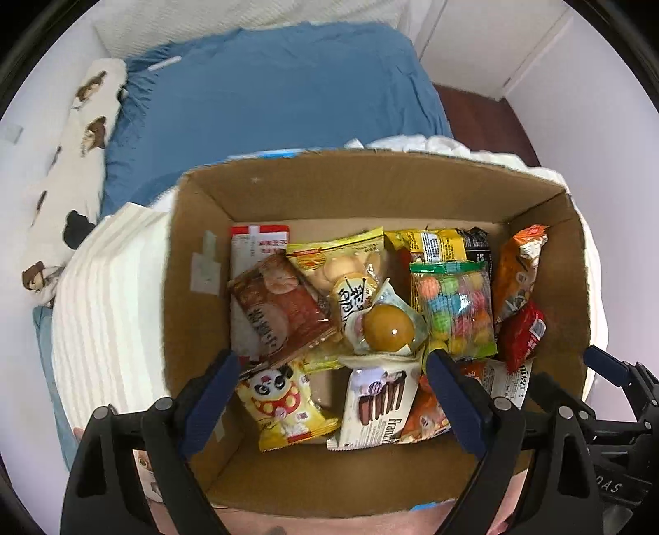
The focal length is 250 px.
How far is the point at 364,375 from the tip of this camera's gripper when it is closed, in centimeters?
6.7

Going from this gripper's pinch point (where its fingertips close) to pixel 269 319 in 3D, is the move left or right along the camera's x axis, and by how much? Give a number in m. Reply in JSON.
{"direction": "left", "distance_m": 0.054}

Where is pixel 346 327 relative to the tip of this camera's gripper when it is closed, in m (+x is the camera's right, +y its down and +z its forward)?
(0.010, 0.000, 0.061)

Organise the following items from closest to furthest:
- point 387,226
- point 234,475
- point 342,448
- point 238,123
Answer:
point 234,475
point 342,448
point 387,226
point 238,123

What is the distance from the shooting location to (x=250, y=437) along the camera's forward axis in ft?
0.73

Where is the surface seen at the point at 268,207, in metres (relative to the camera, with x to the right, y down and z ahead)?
(-0.059, -0.067, 0.216)

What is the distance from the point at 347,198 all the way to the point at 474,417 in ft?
0.61

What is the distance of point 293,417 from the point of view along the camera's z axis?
19.4 cm

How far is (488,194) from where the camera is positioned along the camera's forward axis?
184 mm

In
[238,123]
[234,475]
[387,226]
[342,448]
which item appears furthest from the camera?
[238,123]

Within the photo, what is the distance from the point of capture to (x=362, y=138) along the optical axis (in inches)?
24.05

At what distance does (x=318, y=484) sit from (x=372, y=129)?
0.76 meters

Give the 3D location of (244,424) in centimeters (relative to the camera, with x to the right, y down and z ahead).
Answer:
(-9.4, 14.9, 22.4)

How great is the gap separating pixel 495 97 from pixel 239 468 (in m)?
2.50

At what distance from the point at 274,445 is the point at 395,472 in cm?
11.5

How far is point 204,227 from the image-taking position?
187 millimetres

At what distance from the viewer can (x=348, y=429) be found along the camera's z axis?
19.2 centimetres

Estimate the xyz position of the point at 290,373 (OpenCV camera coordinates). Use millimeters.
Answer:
(-36, 77, 200)

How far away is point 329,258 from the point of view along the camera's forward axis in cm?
20.5

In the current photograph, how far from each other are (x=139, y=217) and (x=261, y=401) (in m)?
0.32

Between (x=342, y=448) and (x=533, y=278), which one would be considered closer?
(x=533, y=278)

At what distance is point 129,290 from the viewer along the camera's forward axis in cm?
21.1

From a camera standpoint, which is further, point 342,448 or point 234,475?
point 342,448

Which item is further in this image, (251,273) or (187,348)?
(251,273)

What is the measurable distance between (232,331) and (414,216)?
0.699 feet

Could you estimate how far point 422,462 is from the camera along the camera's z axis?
17.4cm

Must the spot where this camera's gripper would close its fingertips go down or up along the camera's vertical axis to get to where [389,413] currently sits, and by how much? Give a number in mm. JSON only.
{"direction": "down", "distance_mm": 76}
